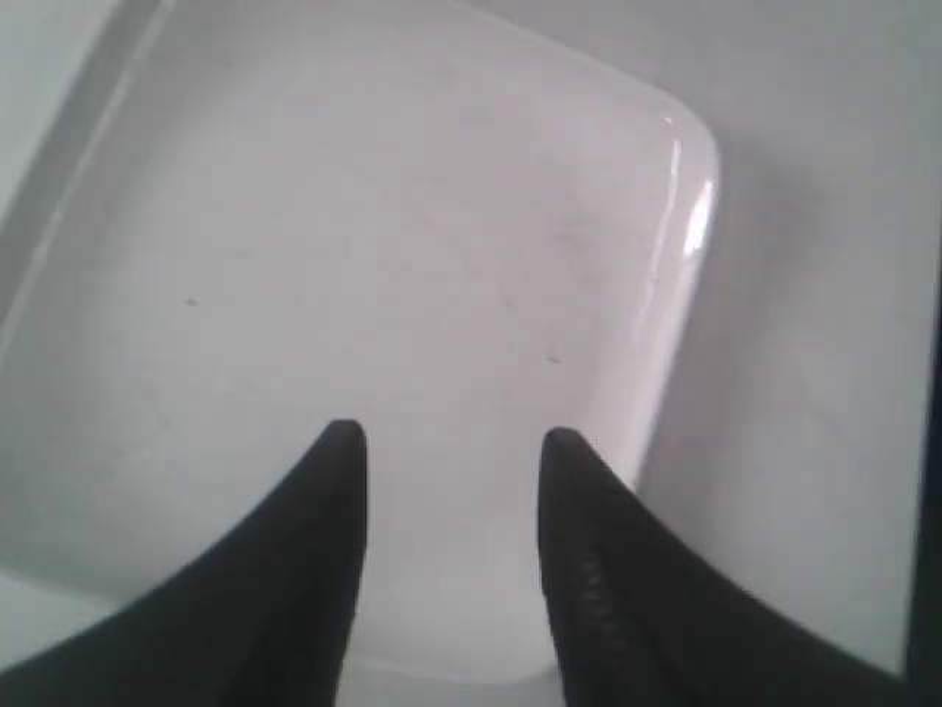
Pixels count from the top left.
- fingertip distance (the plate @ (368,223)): 19 centimeters.
